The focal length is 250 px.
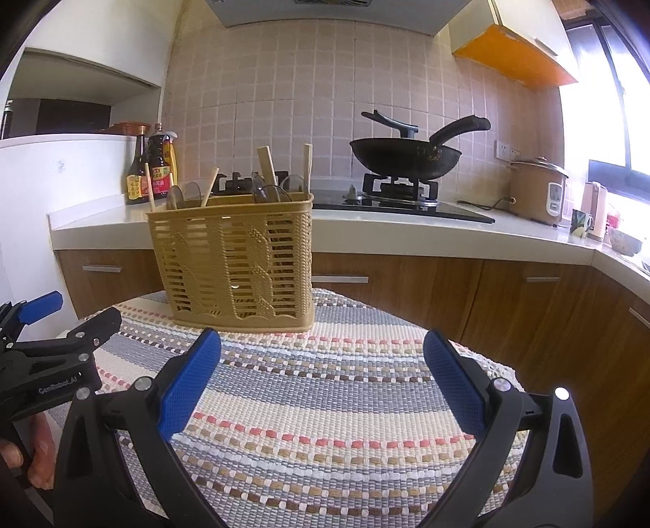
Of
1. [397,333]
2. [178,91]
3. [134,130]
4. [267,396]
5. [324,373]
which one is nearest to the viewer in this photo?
[267,396]

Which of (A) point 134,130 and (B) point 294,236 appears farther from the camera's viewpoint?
(A) point 134,130

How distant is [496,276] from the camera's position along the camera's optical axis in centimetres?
40.8

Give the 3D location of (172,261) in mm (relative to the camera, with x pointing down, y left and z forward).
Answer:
(-3, 170, 243)

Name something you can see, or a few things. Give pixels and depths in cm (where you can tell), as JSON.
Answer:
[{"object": "beige rice cooker", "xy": [536, 191]}, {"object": "black wok", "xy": [406, 156], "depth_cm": 52.0}]

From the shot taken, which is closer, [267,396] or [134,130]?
[267,396]

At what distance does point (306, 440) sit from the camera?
15.3 centimetres

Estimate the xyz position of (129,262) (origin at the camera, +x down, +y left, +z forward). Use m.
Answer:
(-0.004, 0.379, 0.378)

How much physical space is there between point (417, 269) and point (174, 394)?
0.395 metres

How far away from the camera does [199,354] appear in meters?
0.084

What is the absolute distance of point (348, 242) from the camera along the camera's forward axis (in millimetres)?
364

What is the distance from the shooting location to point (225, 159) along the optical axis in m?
0.860

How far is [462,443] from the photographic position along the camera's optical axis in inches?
5.31

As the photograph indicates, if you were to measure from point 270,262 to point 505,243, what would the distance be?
1.321 ft

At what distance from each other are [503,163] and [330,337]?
3.792ft

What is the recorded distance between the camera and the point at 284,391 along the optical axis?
199 millimetres

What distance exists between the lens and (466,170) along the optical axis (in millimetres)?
885

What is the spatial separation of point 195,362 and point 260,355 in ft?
0.565
